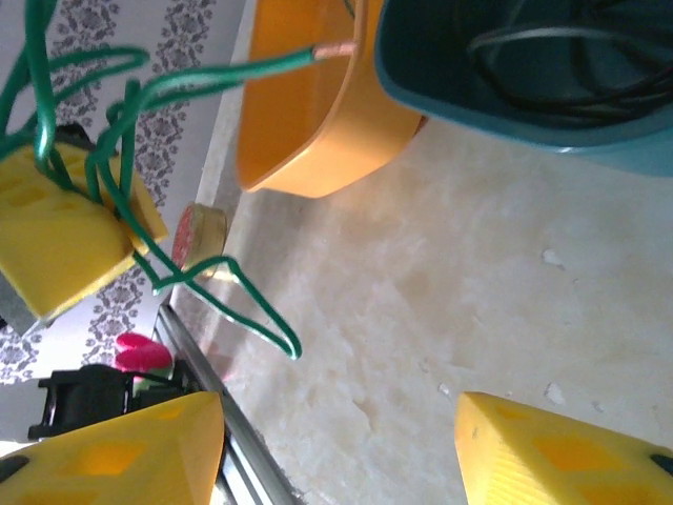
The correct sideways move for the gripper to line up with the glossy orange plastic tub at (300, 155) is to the left.
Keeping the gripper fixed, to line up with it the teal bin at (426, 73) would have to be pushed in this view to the left.
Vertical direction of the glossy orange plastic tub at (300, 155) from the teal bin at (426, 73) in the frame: down
